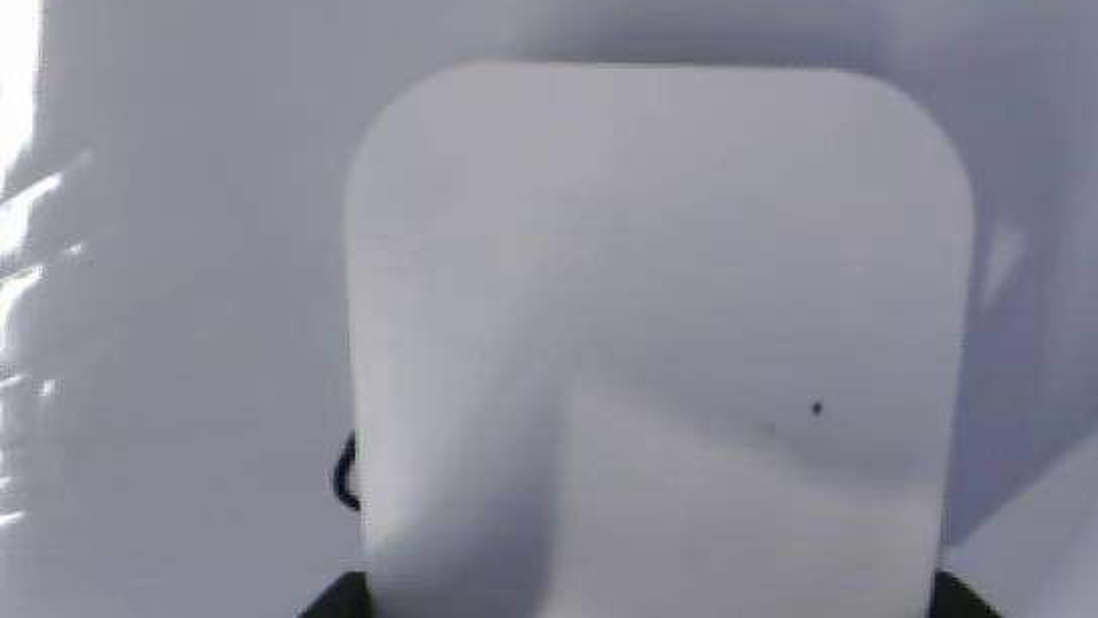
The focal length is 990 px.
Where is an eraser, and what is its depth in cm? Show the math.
Position in the image: (659, 483)
Opposite edges: (362, 504), (941, 504)
Span in pixels = 941 - 362 = 579 px
Real span ≈ 6.1 cm
Distance = focal length * real span / span in pixels = 990 * 6.1 / 579 = 10.4 cm
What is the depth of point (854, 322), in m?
0.098
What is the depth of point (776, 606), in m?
0.107
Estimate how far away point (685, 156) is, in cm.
9.4
